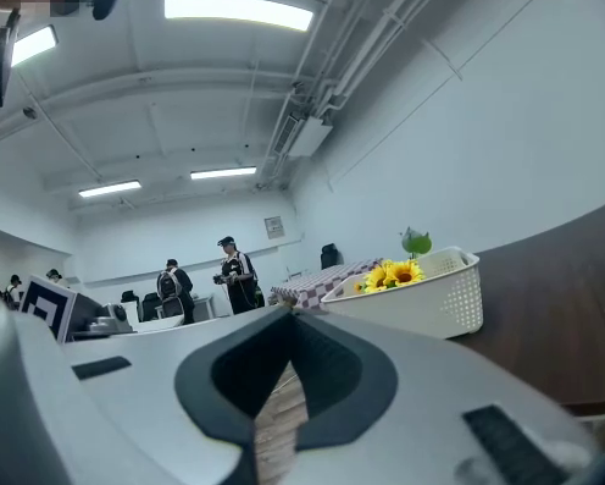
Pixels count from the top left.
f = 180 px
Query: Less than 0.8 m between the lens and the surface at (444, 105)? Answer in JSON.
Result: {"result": false}
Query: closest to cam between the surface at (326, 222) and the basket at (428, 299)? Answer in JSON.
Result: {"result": "basket at (428, 299)"}
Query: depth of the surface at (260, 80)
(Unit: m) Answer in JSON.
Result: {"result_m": 1.92}
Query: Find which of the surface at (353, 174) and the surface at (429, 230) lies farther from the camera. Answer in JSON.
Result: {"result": "surface at (353, 174)"}
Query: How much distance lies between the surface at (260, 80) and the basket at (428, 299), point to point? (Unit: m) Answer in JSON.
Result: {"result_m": 2.96}
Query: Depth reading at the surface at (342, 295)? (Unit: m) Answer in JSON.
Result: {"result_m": 0.54}
